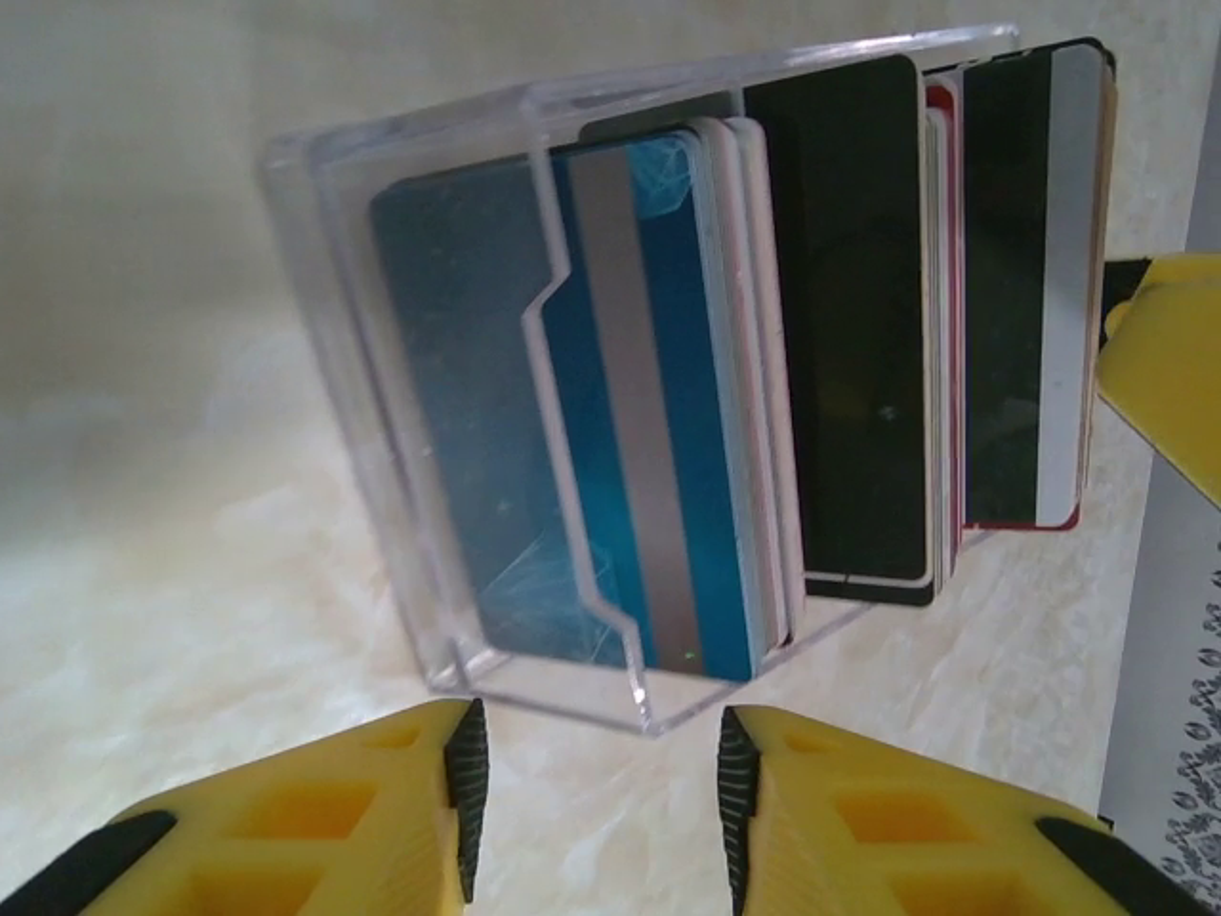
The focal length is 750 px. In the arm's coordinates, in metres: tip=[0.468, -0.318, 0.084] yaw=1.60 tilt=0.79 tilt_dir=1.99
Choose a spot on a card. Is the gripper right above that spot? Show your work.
Card: pixel (846, 170)
Going straight down, the gripper lands at: (370, 602)
Offset right in the picture ≈ 0.044 m
Offset up in the picture ≈ 0.074 m
Picture right, in the arm's axes = (cos(yaw), sin(yaw)) = (cos(1.60), sin(1.60)) = (-0.029, 1.000)
Picture up, in the arm's axes = (-sin(yaw), cos(yaw)) = (-1.000, -0.029)
Move = offset right × picture right + offset up × picture up = 0.044 × (-0.029, 1.000) + 0.074 × (-1.000, -0.029) = (-0.075, 0.042) m
New position = tip + move = (0.468, -0.318) + (-0.075, 0.042) = (0.393, -0.276) m
Length of the move = √((-0.075)² + 0.042²) = 0.086 m
Lined up (within 0.02 m)? 0.086 ≥ 0.02, so no
